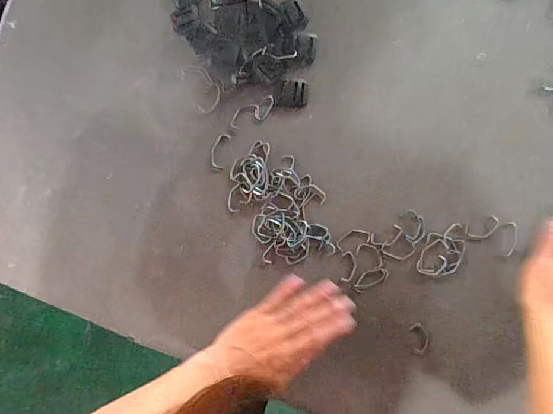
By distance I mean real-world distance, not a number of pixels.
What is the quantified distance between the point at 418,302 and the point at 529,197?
165 mm

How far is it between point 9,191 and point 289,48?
347 mm

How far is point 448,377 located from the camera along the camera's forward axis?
1.357 feet

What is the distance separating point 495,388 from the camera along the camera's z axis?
16.04 inches

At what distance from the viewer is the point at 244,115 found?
15.99 inches

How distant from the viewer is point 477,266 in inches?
15.75

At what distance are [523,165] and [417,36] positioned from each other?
0.179m

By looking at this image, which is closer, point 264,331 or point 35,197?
point 264,331

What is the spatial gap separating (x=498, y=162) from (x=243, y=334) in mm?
327

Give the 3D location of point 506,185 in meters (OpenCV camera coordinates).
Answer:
(0.250, -0.024, 0.399)

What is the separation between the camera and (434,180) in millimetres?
400

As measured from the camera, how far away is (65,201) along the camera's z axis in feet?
1.381

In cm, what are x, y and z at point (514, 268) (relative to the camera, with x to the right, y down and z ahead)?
(25.5, 6.6, 39.3)

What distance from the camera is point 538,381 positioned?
33.3 centimetres

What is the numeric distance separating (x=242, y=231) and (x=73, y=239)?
187mm

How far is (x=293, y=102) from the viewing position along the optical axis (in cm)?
40.3

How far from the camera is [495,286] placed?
1.305 feet

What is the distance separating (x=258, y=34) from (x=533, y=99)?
30.0 cm

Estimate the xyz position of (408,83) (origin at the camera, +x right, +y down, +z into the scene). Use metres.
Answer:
(0.141, -0.131, 0.393)

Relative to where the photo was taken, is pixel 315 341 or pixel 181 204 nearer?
pixel 315 341

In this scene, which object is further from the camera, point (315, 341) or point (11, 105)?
point (11, 105)
